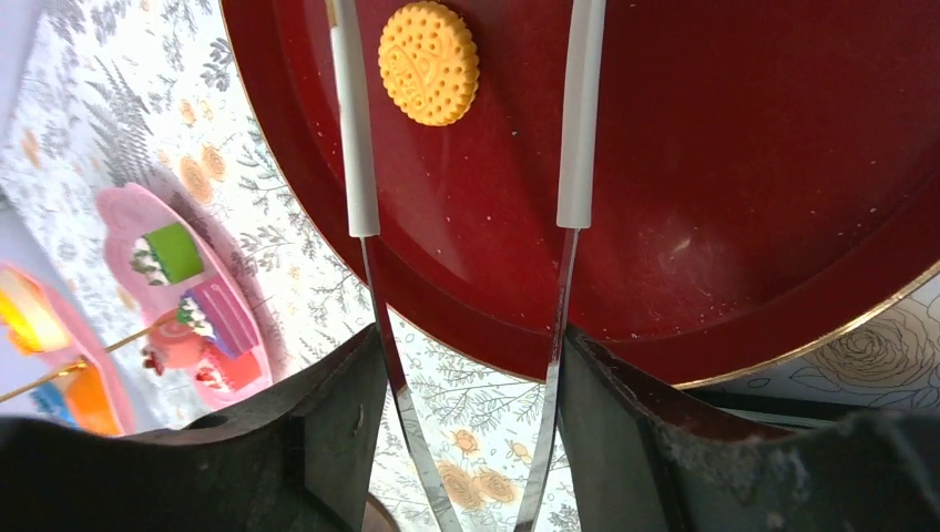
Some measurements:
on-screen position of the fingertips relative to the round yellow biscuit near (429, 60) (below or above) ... below
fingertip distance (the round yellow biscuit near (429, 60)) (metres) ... 0.114
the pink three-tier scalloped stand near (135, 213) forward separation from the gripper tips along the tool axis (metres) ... 0.239
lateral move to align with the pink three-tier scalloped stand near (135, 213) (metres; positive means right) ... -0.311
